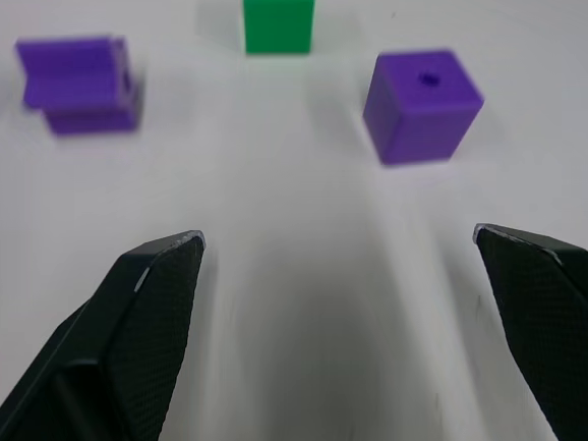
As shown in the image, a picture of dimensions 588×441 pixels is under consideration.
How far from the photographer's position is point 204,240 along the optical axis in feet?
0.41

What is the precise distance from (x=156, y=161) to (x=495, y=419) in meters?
0.13

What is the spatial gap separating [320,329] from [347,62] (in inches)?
4.83

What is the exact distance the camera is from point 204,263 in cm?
12.1

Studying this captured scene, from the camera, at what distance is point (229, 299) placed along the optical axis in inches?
4.54

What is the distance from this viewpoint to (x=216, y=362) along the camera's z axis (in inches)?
4.18

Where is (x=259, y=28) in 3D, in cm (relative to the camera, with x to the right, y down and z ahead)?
(-1.4, -8.1, 16.5)

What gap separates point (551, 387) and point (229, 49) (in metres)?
0.17

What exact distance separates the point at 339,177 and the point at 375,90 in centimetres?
3.4

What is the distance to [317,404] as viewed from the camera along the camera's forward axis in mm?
102

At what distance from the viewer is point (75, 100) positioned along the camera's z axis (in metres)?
0.13

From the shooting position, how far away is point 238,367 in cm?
10.6

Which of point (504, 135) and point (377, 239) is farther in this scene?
point (504, 135)

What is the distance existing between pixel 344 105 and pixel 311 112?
0.047ft

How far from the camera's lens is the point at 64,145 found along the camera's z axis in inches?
5.72

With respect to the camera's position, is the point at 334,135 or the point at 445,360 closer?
the point at 445,360

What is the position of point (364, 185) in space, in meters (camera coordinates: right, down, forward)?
(0.025, -0.012, 0.141)

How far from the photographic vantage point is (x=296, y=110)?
160 mm

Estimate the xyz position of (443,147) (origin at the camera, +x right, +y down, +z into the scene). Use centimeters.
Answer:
(5.4, -2.7, 14.2)

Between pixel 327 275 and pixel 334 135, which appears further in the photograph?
pixel 334 135
